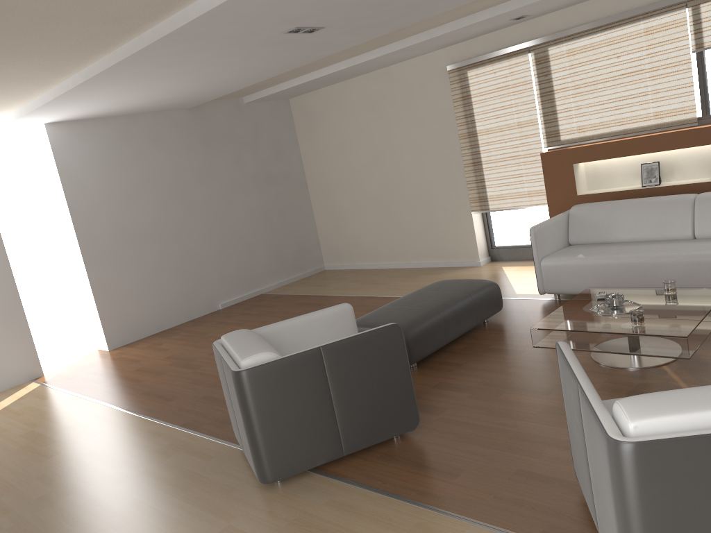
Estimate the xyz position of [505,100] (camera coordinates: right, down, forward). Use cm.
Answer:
(158, -175, 649)

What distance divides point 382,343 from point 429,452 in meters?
0.61

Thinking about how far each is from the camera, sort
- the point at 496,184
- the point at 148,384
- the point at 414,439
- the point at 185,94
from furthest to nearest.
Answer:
the point at 496,184 > the point at 185,94 > the point at 148,384 > the point at 414,439

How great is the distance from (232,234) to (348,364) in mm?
5172

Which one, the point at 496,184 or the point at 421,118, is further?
the point at 421,118

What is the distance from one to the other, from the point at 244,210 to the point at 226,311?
1.39m

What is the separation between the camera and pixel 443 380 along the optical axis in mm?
4078

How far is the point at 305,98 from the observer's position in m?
8.52

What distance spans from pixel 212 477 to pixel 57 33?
8.92 ft

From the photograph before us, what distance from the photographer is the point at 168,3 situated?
137 inches

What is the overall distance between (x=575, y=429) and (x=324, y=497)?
1262 millimetres

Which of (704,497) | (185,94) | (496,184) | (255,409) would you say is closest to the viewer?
(704,497)

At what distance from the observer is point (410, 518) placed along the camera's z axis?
8.71 feet

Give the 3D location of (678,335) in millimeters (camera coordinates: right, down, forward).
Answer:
(1704, 365, 3254)

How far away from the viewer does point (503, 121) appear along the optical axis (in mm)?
6576

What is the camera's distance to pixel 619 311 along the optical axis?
381 cm

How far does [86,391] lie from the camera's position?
547cm

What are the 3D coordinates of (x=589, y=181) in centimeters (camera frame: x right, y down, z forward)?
(239, -87, 629)

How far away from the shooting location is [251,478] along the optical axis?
3.29 m

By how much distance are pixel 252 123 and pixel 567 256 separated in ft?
15.7

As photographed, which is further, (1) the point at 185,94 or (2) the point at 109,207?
(2) the point at 109,207

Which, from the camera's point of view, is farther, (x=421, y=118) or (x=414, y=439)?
(x=421, y=118)

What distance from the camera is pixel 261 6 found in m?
3.63
